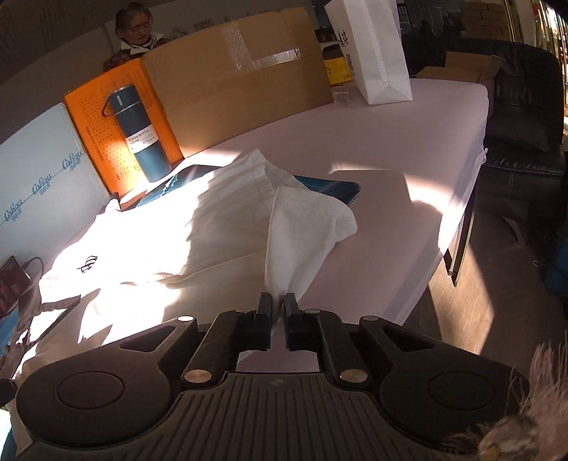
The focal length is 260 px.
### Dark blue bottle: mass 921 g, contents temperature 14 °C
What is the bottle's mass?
921 g

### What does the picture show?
A black gripper in front of a table holding a crumpled white cloth, with boxes, a dark blue bottle and a white bag behind it.

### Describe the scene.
A black gripper reaches in from the bottom of the view toward a pale pinkish table with a white cloth spread over part of it. Along the table's far side are a light blue box, an orange item, a dark blue bottle, a cardboard box and a white bag, with a person partly visible behind them. Sunlight falls in bright patches across the cloth and table, and a black chair stands to the right.

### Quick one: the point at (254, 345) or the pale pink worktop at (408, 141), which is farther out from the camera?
The pale pink worktop at (408, 141) is the farther one.

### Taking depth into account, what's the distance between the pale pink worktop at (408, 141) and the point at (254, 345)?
Around 343 millimetres.

